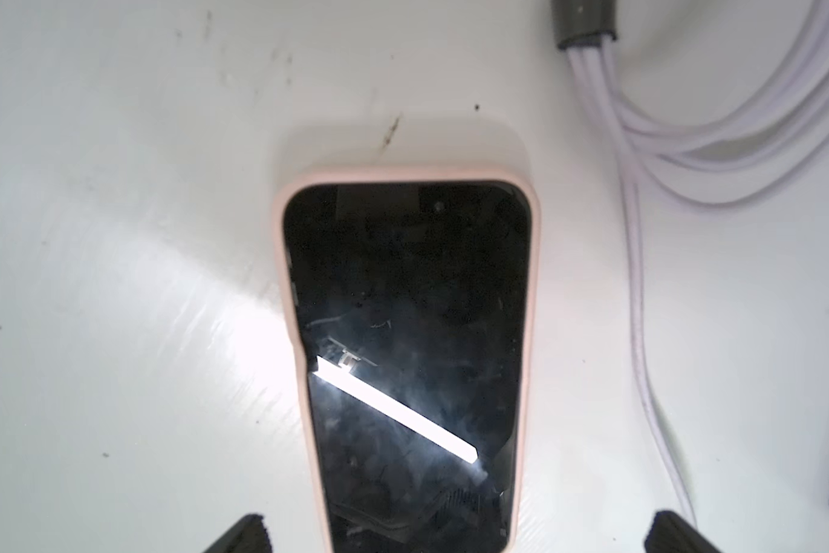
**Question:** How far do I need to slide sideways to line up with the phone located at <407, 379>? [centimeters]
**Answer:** left: 1.7 cm

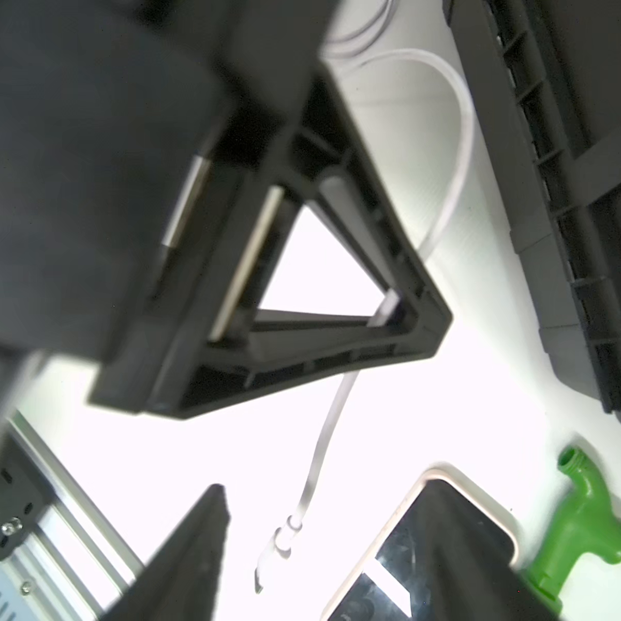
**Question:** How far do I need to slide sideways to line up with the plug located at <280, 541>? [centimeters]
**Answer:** left: 3.4 cm

